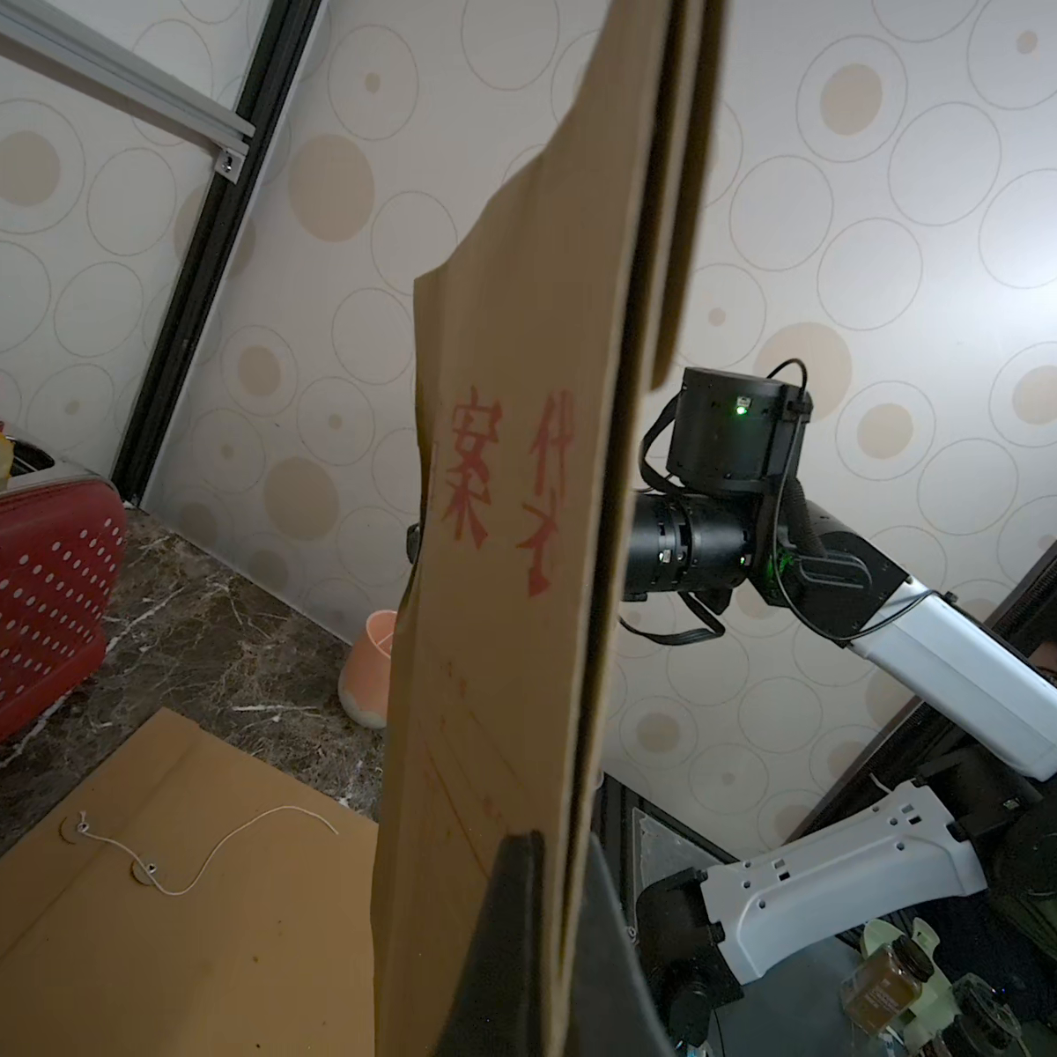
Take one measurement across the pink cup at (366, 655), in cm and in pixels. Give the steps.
True size ~ 11.3 cm
Endpoints: (359, 724), (371, 614)
Size in pixels = sqrt((371 - 359)**2 + (724 - 614)**2) = 111 px
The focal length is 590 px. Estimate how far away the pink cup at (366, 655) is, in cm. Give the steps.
Distance = focal length * true size / size in pixels = 590 * 11.3 / 111 = 60.1 cm
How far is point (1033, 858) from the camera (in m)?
0.403
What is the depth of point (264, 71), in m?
0.644
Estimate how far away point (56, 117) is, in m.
0.494
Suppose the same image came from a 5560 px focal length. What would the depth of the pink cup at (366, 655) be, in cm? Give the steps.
Distance = focal length * true size / size in pixels = 5560 * 11.3 / 111 = 566.0 cm
